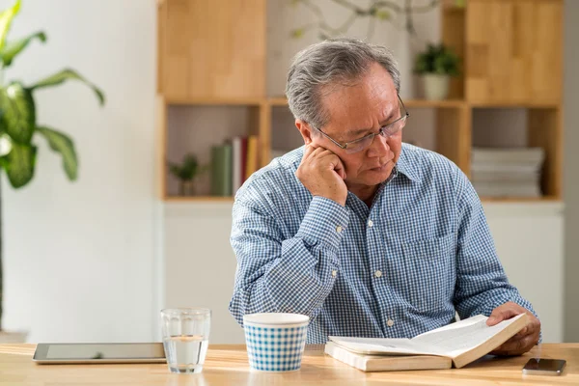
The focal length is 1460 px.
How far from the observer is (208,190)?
22.5 feet

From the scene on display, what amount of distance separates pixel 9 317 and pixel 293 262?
162 inches

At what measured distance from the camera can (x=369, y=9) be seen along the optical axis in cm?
696

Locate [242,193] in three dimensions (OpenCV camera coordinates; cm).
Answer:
(-11, 0, 350)

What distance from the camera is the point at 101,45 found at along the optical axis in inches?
269

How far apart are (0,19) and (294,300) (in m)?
3.43

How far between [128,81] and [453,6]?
158 cm

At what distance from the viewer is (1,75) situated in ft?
21.6

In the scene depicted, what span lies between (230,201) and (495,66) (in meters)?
1.37

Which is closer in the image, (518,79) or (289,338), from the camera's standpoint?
(289,338)

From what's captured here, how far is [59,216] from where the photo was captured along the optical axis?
6.86m

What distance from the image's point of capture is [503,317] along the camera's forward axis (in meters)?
2.87

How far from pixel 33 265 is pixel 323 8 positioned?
72.2 inches

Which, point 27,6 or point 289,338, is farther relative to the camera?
point 27,6

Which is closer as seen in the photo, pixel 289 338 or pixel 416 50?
pixel 289 338

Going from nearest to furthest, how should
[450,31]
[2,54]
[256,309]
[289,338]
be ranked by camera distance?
[289,338] → [256,309] → [2,54] → [450,31]

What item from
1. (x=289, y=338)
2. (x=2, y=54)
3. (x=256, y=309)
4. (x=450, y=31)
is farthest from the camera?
(x=450, y=31)

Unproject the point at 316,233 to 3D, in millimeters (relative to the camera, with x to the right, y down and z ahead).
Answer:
(56, 85, 3089)

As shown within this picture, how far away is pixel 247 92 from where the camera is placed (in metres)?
6.46

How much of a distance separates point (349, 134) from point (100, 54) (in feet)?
12.4

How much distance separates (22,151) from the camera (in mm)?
6102

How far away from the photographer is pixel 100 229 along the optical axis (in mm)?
6937

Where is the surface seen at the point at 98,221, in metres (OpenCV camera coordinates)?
(-0.90, 0.14, 6.93)
